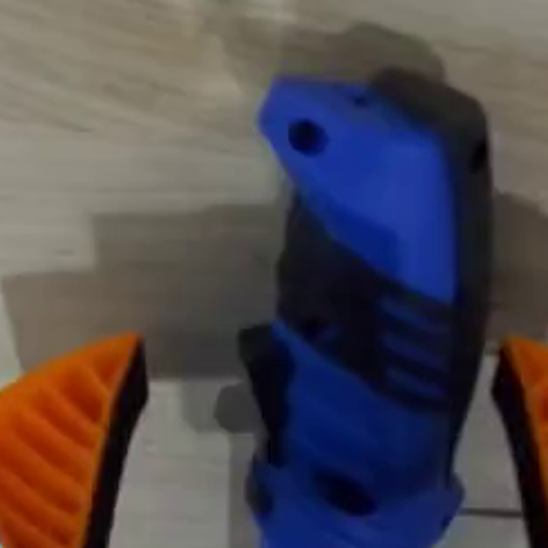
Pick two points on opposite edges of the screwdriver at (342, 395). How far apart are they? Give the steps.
Real size ≈ 5.1 cm
Endpoints: (254, 388), (466, 405)
Size in the image = √((466 − 254)² + (405 − 388)²) = 213 px
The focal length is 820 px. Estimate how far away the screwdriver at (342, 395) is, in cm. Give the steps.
Depth = focal length × real size / size in the image = 820 × 5.1 / 213 = 19.6 cm
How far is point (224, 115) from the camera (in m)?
0.165
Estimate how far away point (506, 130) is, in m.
0.170
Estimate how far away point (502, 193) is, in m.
0.178
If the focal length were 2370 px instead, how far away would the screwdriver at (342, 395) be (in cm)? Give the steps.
Depth = focal length × real size / size in the image = 2370 × 5.1 / 213 = 56.7 cm
